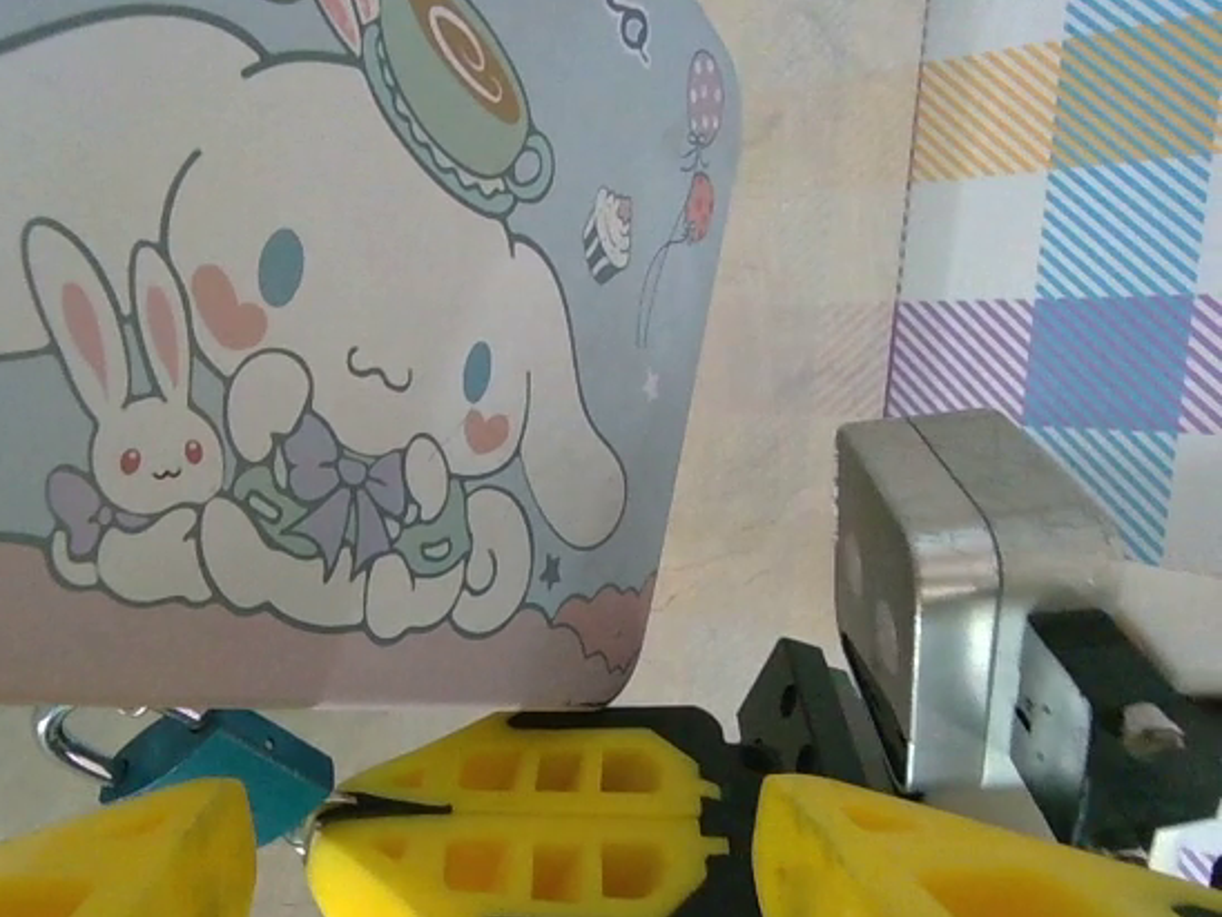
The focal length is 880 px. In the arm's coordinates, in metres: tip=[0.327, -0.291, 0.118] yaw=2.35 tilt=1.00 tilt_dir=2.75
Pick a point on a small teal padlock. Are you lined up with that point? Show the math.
Small teal padlock: pixel (224, 744)
Where the gripper would land if lowered vertically: (221, 727)
Offset right in the picture ≈ 0.000 m
Offset up in the picture ≈ -0.003 m
Picture right, in the arm's axes = (cos(yaw), sin(yaw)) = (cos(2.35), sin(2.35)) = (-0.703, 0.711)
Picture up, in the arm's axes = (-sin(yaw), cos(yaw)) = (-0.711, -0.703)
Move = offset right · picture right + offset up · picture up = 0.000 · (-0.703, 0.711) + (-0.003) · (-0.711, -0.703) = (0.002, 0.002) m
Target = tip + move = (0.327, -0.291) + (0.002, 0.002) = (0.329, -0.289) m
Length of the move = √(0.002² + 0.002²) = 0.003 m
Lined up (within 0.02 m)? 0.003 < 0.02, so yes
